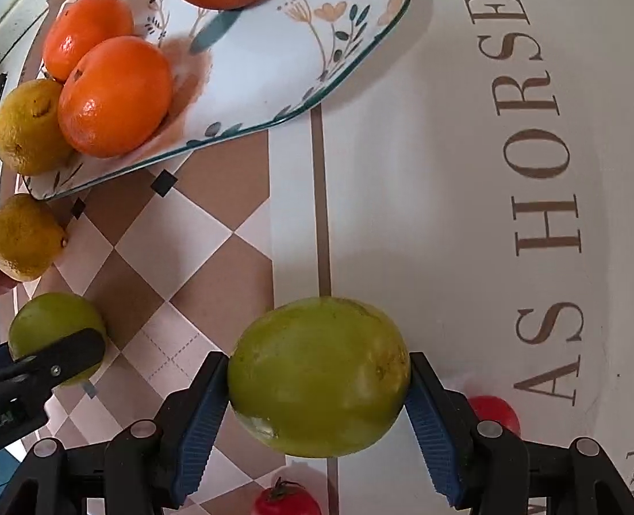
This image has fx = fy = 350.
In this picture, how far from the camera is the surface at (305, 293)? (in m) It's about 0.142m away.
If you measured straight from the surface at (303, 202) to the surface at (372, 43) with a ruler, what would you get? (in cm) 6.8cm
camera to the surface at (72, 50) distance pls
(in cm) Roughly 14.0cm from the viewpoint.
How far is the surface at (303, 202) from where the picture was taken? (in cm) Close to 14.3cm.
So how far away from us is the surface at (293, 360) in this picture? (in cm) 8.8cm, roughly.
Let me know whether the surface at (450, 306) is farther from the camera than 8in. no
